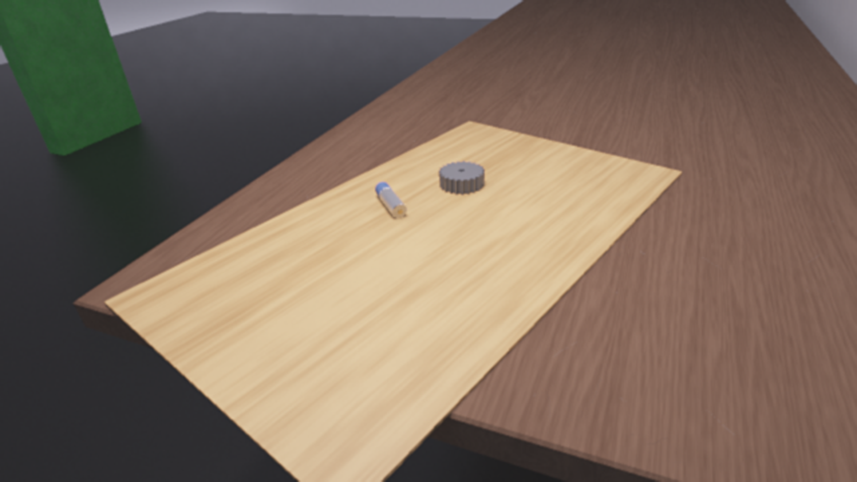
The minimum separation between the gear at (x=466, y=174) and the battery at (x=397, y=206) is 4.7cm.
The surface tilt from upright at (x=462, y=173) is 89 deg.
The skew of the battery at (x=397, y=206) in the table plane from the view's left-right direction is 67 deg.
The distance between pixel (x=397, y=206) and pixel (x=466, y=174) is 8.2cm.
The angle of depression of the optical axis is 33 deg.
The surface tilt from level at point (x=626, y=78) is 0 deg.
